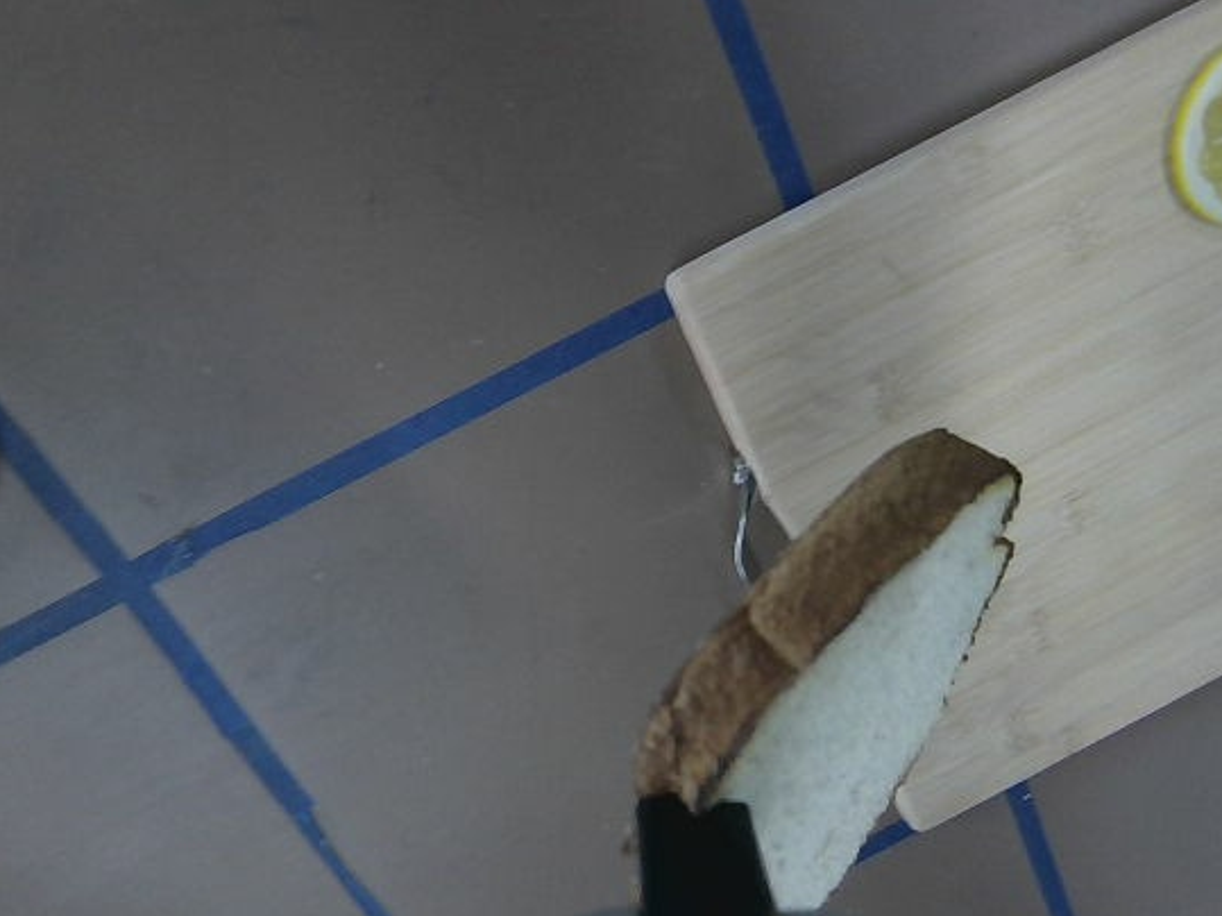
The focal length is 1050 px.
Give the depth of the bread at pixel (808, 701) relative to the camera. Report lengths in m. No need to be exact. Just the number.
0.16
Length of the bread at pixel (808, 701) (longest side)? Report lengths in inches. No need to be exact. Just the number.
3
